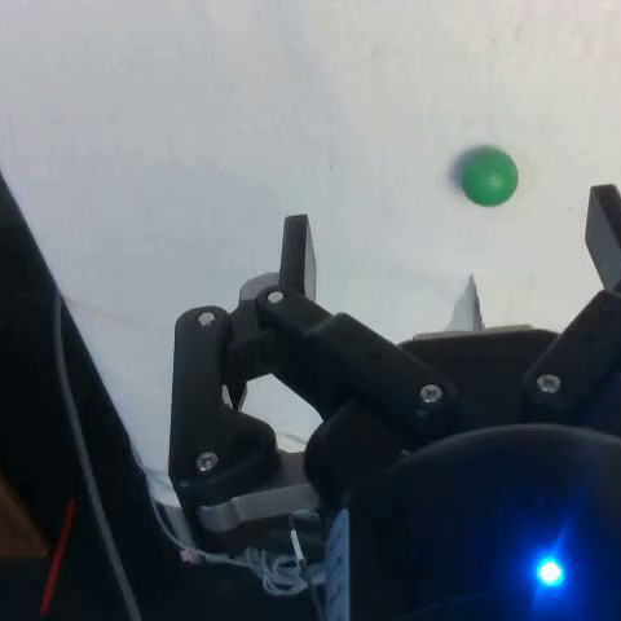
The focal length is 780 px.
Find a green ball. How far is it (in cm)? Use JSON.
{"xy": [488, 175], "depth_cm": 58.3}
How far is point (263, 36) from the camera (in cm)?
54.3
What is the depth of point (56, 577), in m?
1.127
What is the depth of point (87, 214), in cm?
65.6
